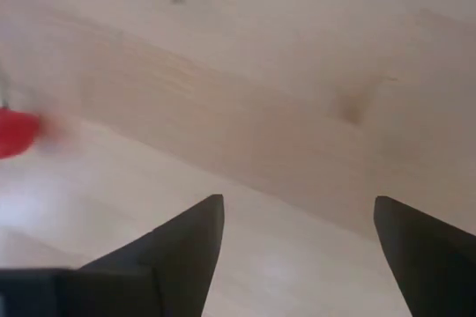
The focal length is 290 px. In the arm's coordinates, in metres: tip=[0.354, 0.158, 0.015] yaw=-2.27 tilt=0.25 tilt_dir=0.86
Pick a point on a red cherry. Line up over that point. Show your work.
Red cherry: at (17, 123)
Where the gripper would land: (316, 180)
Error right in the picture ≈ -0.158 m
Error up in the picture ≈ 0.020 m
Picture right, in the arm's axes = (cos(yaw), sin(yaw)) = (cos(-2.27), sin(-2.27)) = (-0.644, -0.765)
Picture up, in the arm's axes = (-sin(yaw), cos(yaw)) = (0.765, -0.644)
Move = error right * picture right + error up * picture up = -0.158 * (-0.644, -0.765) + 0.020 * (0.765, -0.644) = (0.117, 0.108) m
New position = tip + move = (0.354, 0.158) + (0.117, 0.108) = (0.471, 0.266) m
Length of the move = sqrt(0.117^2 + 0.108^2) = 0.159 m
Lined up before moving (within 0.02 m)? 0.159 >= 0.02, so no
